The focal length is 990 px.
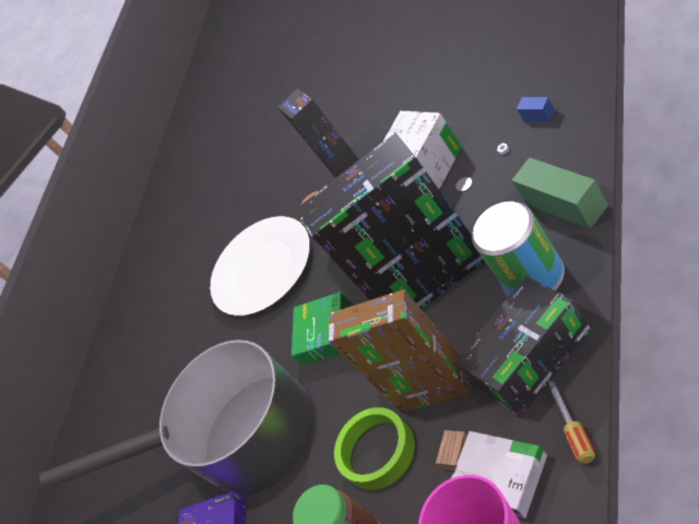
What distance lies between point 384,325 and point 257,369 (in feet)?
1.03

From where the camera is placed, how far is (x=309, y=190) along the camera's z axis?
1.49 m

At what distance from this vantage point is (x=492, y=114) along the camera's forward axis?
138.6cm

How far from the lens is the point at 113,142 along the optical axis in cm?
166.9

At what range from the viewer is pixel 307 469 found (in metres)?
1.20

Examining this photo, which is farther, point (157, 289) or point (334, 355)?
point (157, 289)

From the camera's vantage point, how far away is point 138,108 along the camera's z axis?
1.74m

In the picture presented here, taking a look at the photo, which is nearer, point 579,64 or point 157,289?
point 579,64

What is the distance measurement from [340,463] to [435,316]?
22.1 cm

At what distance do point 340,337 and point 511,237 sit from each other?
0.22 metres

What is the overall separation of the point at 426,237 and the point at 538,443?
0.907 ft

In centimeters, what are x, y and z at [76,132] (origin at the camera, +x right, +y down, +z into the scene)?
(-44.1, -20.9, 159.8)

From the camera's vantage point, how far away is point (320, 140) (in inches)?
52.90

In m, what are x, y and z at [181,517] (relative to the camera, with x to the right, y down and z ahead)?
(-0.207, 0.316, 1.218)

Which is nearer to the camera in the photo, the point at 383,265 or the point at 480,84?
the point at 383,265

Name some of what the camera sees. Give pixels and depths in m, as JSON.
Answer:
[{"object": "box", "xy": [523, 345], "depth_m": 1.060}, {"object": "plate", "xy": [259, 265], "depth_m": 1.446}]

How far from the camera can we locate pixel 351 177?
1.13 m

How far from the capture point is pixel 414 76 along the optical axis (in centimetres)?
152.0
